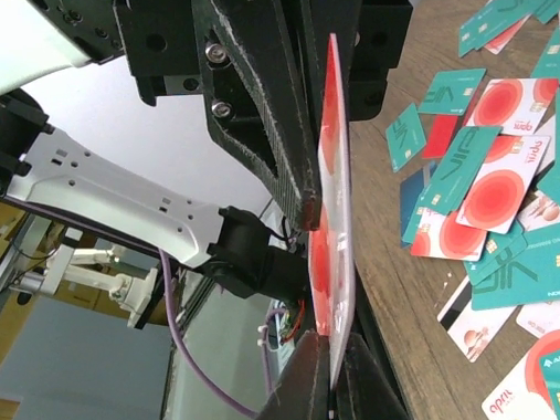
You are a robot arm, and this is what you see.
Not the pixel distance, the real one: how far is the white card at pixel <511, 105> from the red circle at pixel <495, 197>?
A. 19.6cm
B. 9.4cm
B. 9.4cm
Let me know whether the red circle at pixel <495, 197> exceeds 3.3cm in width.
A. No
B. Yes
B. Yes
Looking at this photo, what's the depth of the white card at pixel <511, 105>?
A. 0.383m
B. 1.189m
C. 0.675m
A. 0.383m
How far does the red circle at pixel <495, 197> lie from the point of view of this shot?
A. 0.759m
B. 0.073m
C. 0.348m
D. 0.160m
C. 0.348m
